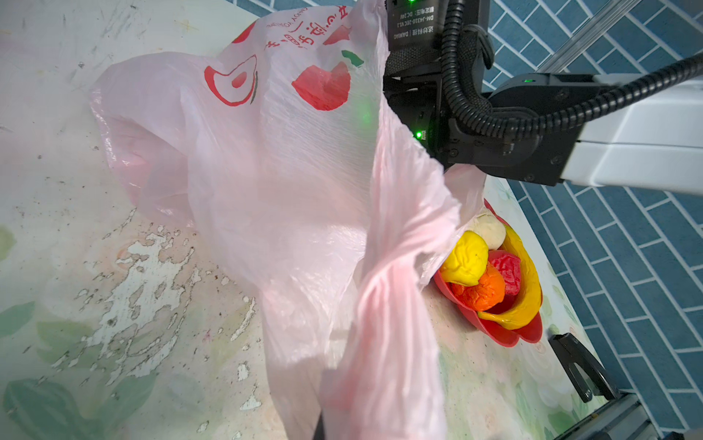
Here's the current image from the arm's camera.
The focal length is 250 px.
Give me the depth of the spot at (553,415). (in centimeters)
Maybe 38.2 centimeters.
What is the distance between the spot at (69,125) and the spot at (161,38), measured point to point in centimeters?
Somewhere around 18.2 centimeters.
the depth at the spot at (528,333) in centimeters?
Maybe 35.7 centimeters.
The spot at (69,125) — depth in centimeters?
Estimated at 23.2 centimeters.
